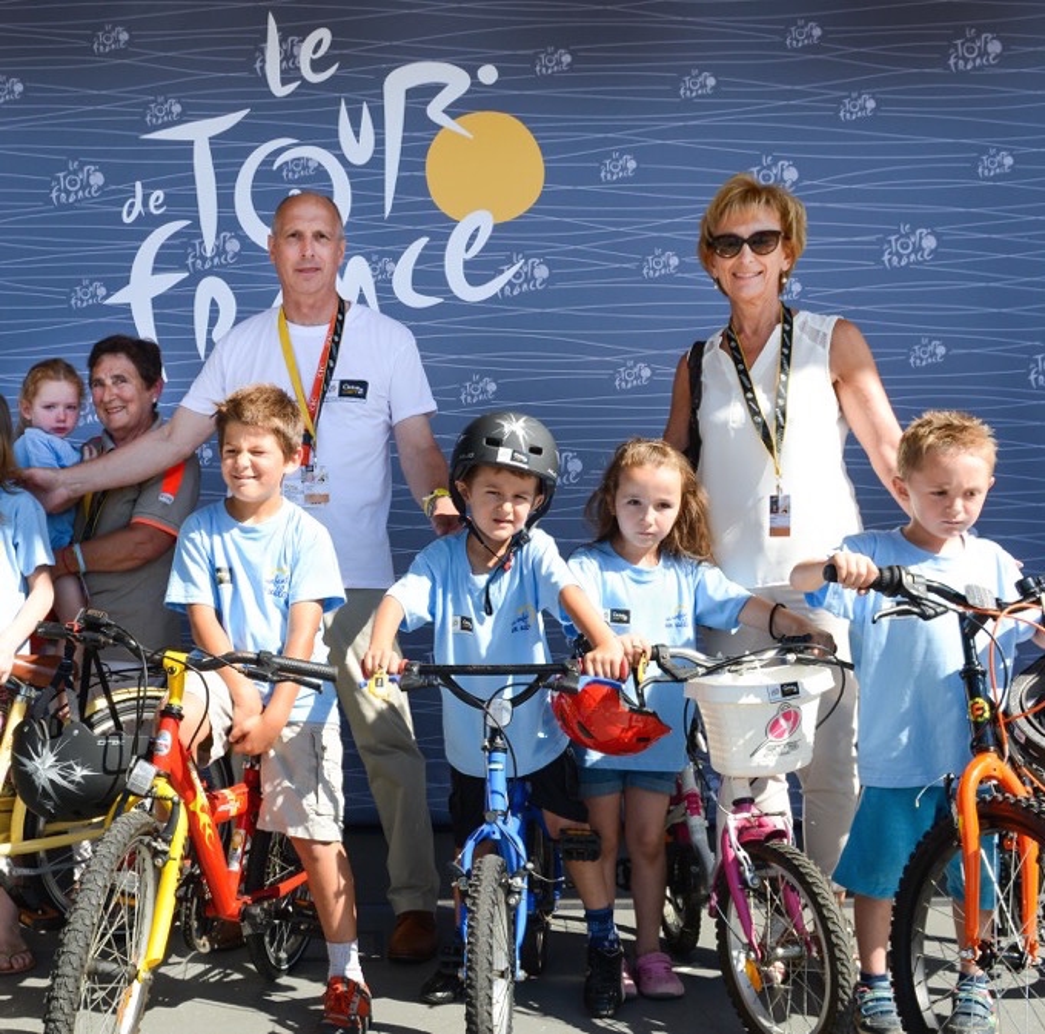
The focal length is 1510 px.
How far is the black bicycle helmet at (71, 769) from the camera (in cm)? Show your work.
Opposite edges: (12, 753), (145, 753)
True size ≈ 36.0 cm
Size in the image = 145 − 12 = 133 px
Depth = focal length × true size / size in the image = 1510 × 36.0 / 133 = 408.7 cm
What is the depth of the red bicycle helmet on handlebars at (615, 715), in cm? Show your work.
Opposite edges: (559, 691), (635, 754)
True size ≈ 24.7 cm
Size in the image = √((635 − 559)² + (754 − 691)²) = 99 px
Depth = focal length × true size / size in the image = 1510 × 24.7 / 99 = 376.7 cm
